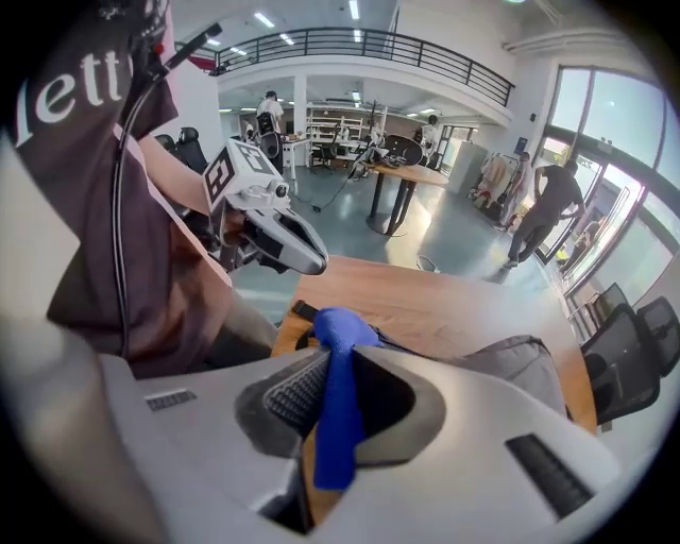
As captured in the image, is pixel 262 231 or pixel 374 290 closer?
pixel 262 231

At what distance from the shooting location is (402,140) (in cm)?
149.4

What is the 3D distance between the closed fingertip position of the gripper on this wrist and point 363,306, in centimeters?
20.7

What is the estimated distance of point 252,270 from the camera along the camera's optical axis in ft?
4.698

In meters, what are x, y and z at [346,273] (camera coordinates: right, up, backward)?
(0.012, -0.013, -0.361)

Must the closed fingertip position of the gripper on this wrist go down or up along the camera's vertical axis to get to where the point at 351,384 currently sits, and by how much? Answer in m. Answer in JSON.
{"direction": "down", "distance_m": 0.019}

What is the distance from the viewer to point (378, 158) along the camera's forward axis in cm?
131.6

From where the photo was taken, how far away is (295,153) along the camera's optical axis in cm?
374.2

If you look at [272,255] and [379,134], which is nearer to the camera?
[272,255]

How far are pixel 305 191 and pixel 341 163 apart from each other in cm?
207.5

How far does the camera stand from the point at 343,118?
415.3 cm

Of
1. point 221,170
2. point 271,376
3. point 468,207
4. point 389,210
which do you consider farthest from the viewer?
point 468,207

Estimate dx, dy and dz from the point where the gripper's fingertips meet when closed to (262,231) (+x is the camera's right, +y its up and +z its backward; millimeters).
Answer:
(-78, 92, -54)

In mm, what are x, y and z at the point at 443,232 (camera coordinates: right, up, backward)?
(1564, 546, -2192)

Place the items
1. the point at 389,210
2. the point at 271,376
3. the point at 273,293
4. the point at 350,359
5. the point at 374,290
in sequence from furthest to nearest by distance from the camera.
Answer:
the point at 389,210
the point at 273,293
the point at 374,290
the point at 350,359
the point at 271,376

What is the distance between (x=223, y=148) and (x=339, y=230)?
185.4 centimetres

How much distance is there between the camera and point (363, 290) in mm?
331

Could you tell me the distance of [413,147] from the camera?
145.1 centimetres

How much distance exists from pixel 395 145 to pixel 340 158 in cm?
277.7

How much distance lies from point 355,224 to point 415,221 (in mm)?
1010

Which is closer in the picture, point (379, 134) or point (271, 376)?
point (271, 376)

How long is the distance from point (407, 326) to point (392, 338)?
0.041 metres

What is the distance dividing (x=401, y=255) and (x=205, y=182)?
176.4 cm

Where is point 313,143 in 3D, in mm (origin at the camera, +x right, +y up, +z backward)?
(-800, 3566, -3910)

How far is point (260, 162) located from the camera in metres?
0.179

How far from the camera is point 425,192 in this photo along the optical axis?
3412 millimetres

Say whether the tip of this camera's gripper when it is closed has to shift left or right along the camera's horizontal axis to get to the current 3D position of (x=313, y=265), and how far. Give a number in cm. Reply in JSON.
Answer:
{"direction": "left", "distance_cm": 2.4}
